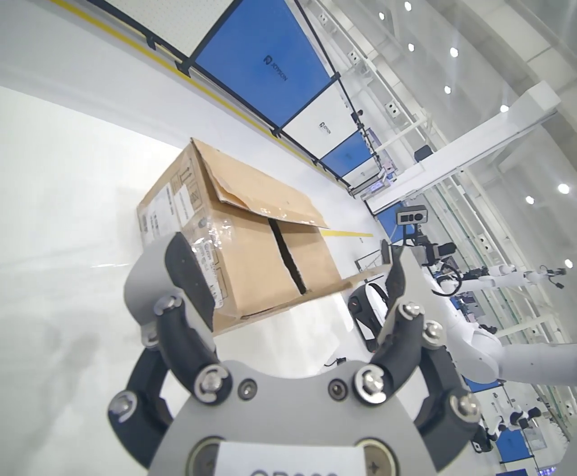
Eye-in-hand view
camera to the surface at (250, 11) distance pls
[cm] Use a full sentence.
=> The depth of the surface at (250, 11) is 170.7 cm.
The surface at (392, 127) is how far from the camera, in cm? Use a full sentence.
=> The surface at (392, 127) lies at roughly 562.2 cm from the camera.
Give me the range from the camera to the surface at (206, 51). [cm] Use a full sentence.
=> Measured from the camera, the surface at (206, 51) is 185.7 cm away.
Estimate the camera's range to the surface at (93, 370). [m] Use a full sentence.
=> Seen from the camera, the surface at (93, 370) lies at a depth of 0.219 m.
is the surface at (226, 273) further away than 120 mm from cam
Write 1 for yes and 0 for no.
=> 1
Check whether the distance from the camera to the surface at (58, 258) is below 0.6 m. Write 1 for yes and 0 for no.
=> 1
